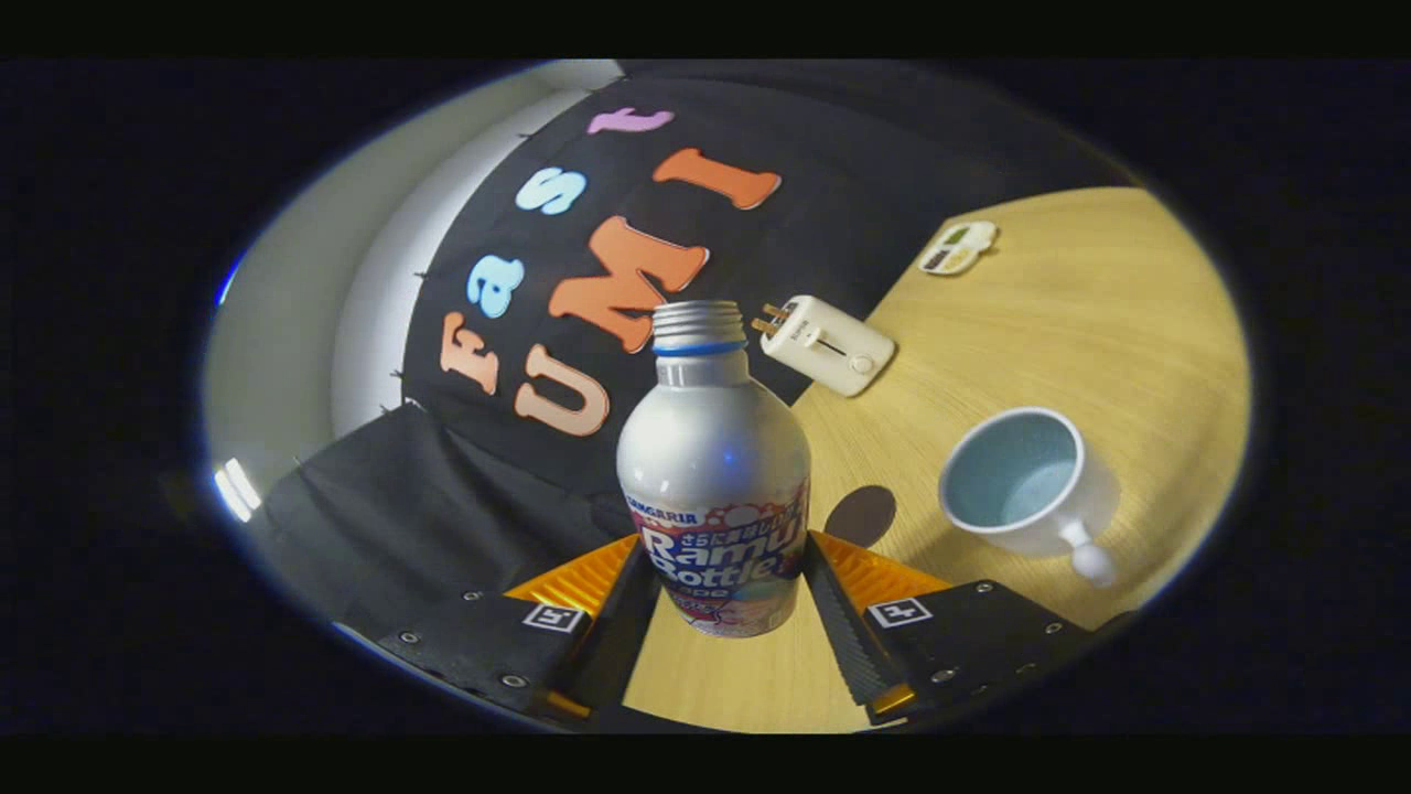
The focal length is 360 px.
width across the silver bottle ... 0.061m
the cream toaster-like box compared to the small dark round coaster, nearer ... the small dark round coaster
